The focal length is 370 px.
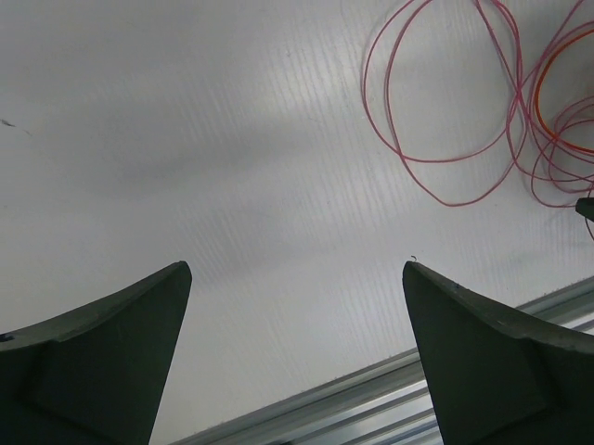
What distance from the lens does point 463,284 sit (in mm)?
287

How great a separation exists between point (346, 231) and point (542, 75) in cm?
16.7

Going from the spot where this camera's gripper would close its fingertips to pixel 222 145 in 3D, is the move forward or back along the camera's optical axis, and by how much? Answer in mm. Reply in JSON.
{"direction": "forward", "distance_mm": 76}

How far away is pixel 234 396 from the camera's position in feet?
0.998

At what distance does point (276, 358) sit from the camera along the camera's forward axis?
29.4 centimetres

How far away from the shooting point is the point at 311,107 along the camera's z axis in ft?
0.732

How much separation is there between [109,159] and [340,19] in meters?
0.161

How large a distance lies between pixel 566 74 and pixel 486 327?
0.795ft

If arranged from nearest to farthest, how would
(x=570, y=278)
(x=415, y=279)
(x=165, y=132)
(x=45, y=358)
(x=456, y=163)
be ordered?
(x=45, y=358), (x=415, y=279), (x=165, y=132), (x=456, y=163), (x=570, y=278)

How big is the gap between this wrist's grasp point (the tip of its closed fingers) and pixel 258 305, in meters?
0.131

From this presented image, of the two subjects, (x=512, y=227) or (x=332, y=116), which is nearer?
(x=332, y=116)

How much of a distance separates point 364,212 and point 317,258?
0.047 m

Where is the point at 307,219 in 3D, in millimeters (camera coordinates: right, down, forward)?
(13, -8, 251)

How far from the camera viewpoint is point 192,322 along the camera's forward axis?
0.889 ft

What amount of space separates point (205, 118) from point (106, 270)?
123 millimetres

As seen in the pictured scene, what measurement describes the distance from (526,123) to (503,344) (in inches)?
8.99

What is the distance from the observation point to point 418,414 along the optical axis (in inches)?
13.37

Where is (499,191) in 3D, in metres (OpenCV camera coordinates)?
(0.156, -0.029, 0.259)

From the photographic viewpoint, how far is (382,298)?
28.4cm

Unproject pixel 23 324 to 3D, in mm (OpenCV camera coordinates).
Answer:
(-184, 66, 253)

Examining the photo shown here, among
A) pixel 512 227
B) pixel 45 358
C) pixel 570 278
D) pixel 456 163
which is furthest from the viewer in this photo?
pixel 570 278

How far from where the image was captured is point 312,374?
0.305 meters

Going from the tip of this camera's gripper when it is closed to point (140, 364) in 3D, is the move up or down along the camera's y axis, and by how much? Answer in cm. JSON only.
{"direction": "down", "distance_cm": 2.2}

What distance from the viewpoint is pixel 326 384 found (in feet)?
1.025

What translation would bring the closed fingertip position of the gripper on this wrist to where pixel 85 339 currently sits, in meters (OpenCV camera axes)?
(-0.042, 0.007, -0.071)

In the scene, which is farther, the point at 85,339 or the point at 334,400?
the point at 334,400

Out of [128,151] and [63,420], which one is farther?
[128,151]
